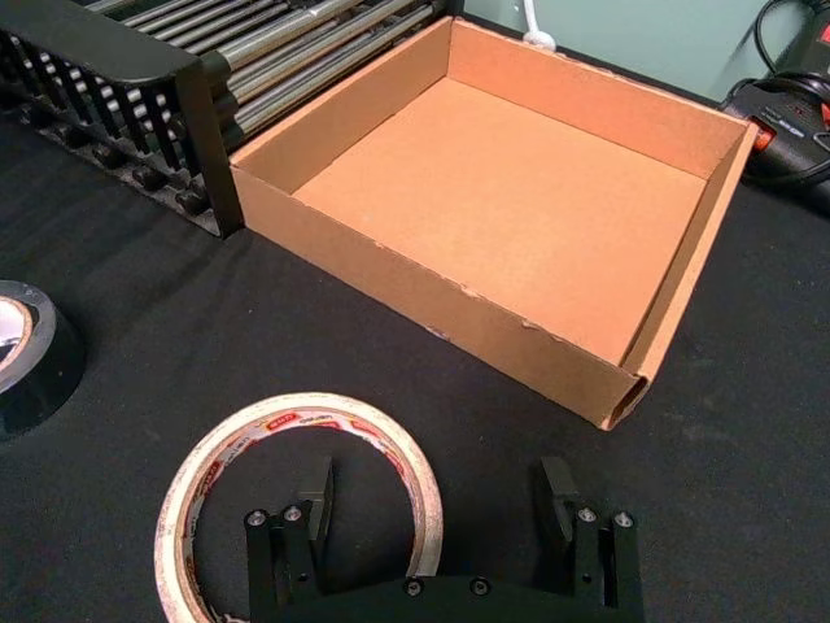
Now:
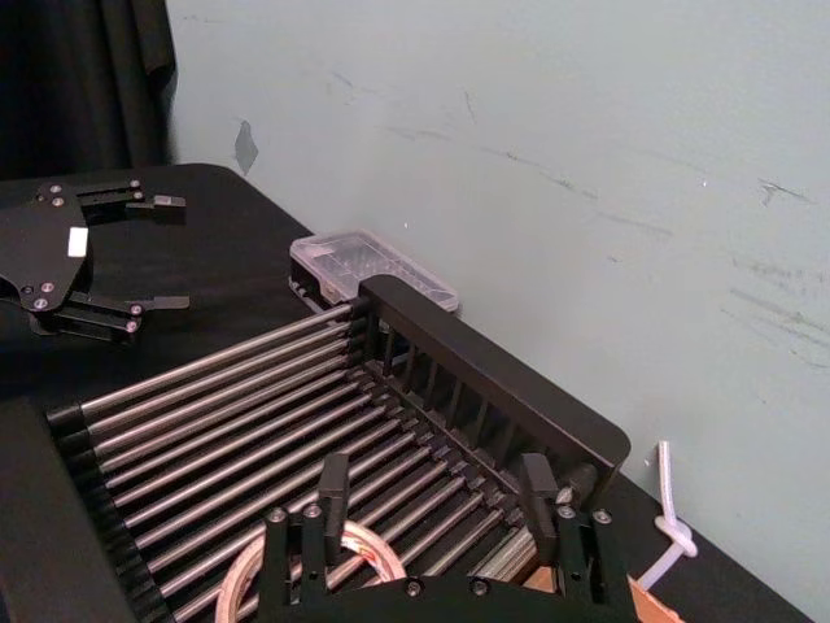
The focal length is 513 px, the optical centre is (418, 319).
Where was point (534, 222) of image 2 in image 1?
out of view
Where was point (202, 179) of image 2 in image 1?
out of view
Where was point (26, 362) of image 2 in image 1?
out of view
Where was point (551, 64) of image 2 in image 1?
out of view
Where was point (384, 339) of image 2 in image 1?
out of view
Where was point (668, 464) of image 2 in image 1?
out of view
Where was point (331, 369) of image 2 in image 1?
out of view
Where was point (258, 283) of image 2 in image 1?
out of view
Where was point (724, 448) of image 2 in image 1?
out of view
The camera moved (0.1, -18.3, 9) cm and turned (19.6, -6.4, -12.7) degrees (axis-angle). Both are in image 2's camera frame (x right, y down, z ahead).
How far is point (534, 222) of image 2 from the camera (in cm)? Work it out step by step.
Match in image 1: out of view, so can't triangulate
Estimated depth ~ 38.0 cm
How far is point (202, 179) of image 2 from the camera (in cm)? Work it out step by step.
Match in image 1: out of view, so can't triangulate
Estimated depth ~ 73.0 cm
